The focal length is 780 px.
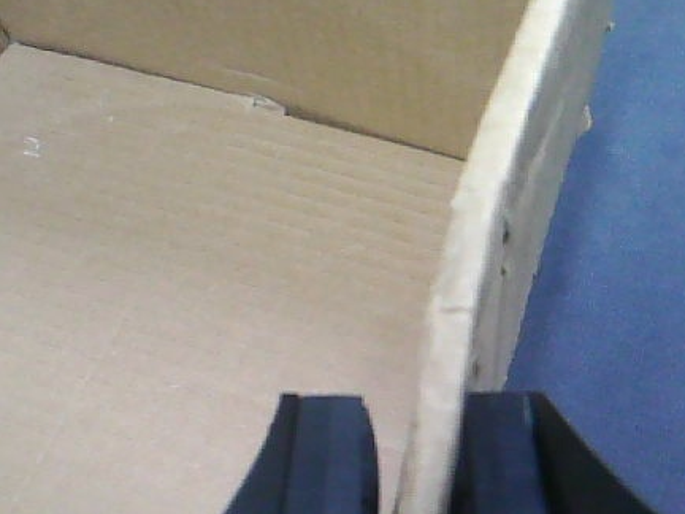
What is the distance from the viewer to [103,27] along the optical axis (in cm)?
36.7

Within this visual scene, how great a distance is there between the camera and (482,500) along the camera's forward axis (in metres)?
0.087

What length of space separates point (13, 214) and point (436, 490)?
12.10 inches

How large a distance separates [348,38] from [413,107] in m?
0.041

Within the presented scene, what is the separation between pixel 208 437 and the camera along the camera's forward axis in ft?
0.956

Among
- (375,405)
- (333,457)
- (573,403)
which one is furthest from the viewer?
(573,403)

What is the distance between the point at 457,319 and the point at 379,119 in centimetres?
24.7

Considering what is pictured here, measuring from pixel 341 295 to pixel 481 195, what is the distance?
211mm

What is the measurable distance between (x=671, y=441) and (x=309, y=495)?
414mm

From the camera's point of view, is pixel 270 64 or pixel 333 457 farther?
pixel 270 64

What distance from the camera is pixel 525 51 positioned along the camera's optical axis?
0.108 meters

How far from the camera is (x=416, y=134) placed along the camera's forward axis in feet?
1.115

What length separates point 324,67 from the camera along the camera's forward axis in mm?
325

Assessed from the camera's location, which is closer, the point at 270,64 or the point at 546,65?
the point at 546,65

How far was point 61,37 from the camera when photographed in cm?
38.7

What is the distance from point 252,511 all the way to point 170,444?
0.218 metres

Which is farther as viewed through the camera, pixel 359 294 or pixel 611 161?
pixel 611 161

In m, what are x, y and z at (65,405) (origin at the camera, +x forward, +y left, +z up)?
(0.308, 0.103, -0.056)

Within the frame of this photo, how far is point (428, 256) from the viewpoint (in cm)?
32.9

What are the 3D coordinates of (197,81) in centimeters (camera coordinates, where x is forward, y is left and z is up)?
(37.3, 6.8, 8.2)

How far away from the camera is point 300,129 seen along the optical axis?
1.162ft

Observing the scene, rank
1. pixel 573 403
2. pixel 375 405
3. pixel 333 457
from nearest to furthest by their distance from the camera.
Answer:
1. pixel 333 457
2. pixel 375 405
3. pixel 573 403

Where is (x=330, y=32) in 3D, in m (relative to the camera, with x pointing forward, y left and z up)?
(0.306, 0.005, 0.088)
